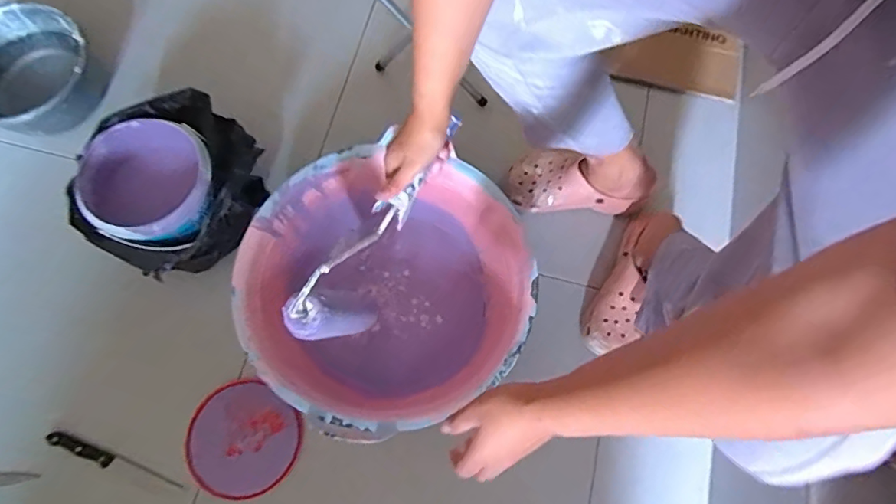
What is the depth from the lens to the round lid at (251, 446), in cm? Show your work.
Edge pixels: (245, 378), (245, 500)
Real span across the view ≈ 19.1 cm
Span in the image = 500 - 378 = 122 px
Focal length ≈ 490 px
Distance = focal length × real span / span in the image = 490 × 19.1 / 122 = 76.7 cm
